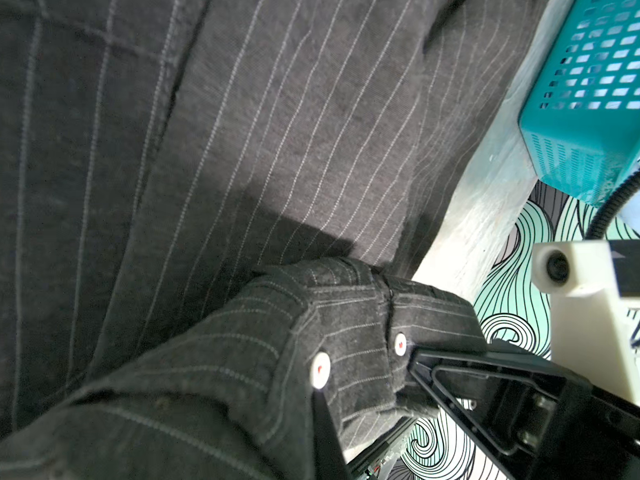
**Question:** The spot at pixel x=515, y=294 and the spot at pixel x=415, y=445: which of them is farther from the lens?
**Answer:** spot at pixel x=415, y=445

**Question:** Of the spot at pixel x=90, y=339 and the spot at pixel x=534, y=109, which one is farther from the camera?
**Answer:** spot at pixel x=534, y=109

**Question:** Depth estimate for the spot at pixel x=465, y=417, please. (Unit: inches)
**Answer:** 6.6

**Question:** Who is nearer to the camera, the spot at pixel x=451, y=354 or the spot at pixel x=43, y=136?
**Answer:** spot at pixel x=43, y=136

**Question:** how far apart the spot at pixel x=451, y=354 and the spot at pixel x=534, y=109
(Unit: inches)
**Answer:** 11.7

